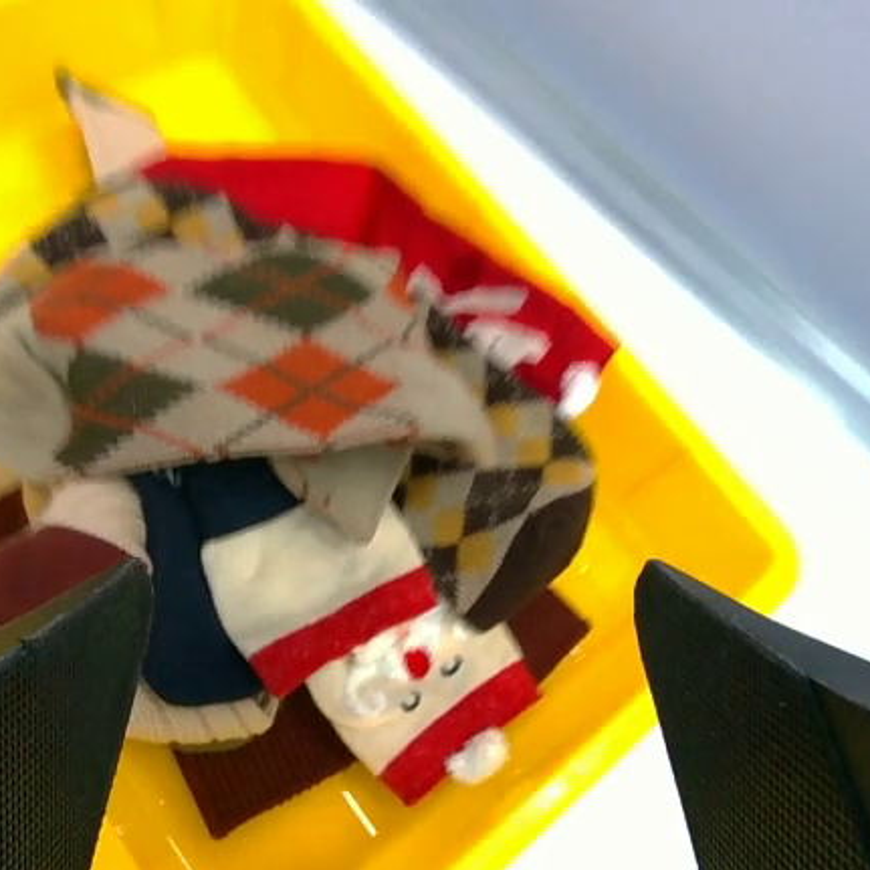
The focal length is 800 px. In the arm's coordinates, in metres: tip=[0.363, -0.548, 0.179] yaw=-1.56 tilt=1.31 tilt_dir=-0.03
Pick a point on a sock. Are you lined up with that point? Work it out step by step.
Sock: pixel (235, 786)
Spot straight below the gripper: (328, 696)
Offset right in the picture ~ -0.028 m
Offset up in the picture ~ -0.027 m
Picture right, in the arm's axes = (cos(yaw), sin(yaw)) = (cos(-1.56), sin(-1.56)) = (0.011, -1.000)
Picture up, in the arm's axes = (-sin(yaw), cos(yaw)) = (1.000, 0.011)
Move = offset right * picture right + offset up * picture up = -0.028 * (0.011, -1.000) + (-0.027) * (1.000, 0.011) = (-0.027, 0.028) m
Goal = tip + move = (0.363, -0.548) + (-0.027, 0.028) = (0.336, -0.520) m
Distance to move = sqrt((-0.027)**2 + 0.028**2) = 0.039 m
Lined up (within 0.02 m)? 0.039 >= 0.02, so no
